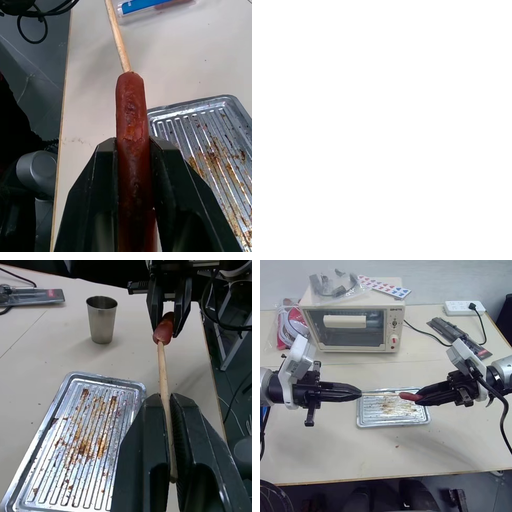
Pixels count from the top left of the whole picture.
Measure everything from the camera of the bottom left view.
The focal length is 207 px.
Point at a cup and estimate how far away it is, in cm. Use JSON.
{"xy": [101, 319], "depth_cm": 40.9}
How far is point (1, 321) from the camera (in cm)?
45.6
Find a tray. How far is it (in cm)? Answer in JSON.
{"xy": [41, 470], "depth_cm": 24.7}
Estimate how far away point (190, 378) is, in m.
0.425
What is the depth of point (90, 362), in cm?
41.2
